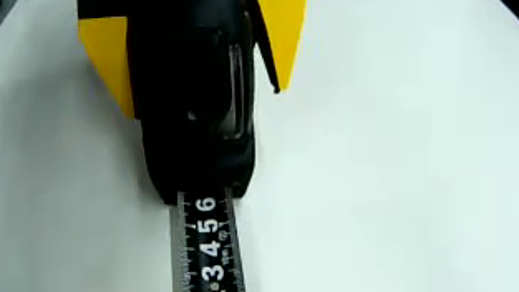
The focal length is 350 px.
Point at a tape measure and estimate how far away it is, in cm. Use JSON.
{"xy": [214, 289], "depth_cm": 12.0}
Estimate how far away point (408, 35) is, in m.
0.252
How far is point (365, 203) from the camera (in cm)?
15.8
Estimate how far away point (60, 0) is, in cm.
30.5
